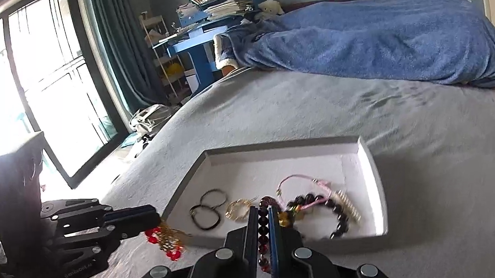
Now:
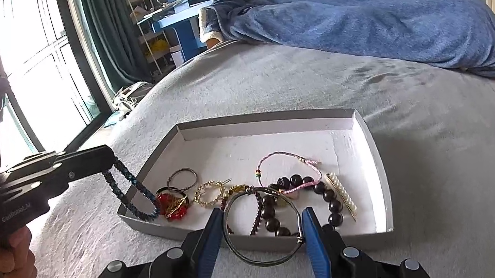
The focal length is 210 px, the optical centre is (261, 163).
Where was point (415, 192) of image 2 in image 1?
[411, 204]
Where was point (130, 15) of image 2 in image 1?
[145, 38]
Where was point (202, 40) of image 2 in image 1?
[218, 66]
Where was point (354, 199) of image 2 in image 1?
[359, 211]
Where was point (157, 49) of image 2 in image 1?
[172, 72]
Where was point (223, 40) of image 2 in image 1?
[238, 67]
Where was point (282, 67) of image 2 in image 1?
[295, 94]
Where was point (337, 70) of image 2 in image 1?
[346, 96]
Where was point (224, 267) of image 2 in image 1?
hidden
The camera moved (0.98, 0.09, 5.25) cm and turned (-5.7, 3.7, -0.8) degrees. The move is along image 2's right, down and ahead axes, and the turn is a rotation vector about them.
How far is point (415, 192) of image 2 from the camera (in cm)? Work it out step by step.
Match in image 1: (411, 204)
Lens distortion: too large to triangulate
Depth by eye ≈ 19.3 cm
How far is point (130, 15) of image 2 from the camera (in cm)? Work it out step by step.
Match in image 1: (145, 38)
Lens distortion: too large to triangulate
Depth by eye ≈ 132.6 cm
